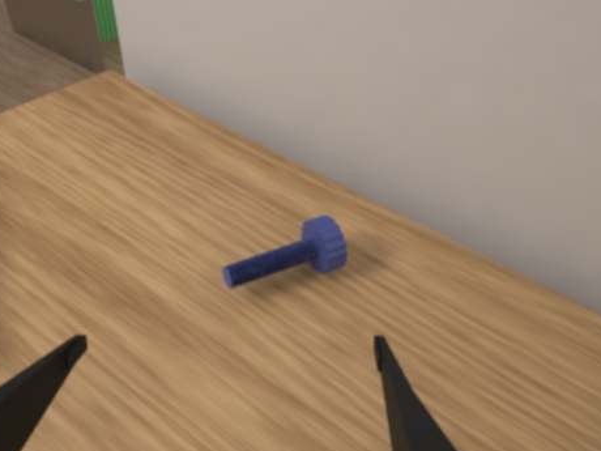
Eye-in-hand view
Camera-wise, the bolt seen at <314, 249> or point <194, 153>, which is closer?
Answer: the bolt seen at <314, 249>
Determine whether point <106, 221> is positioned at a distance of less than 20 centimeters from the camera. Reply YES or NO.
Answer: NO
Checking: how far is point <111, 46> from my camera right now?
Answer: around 262.2 centimeters
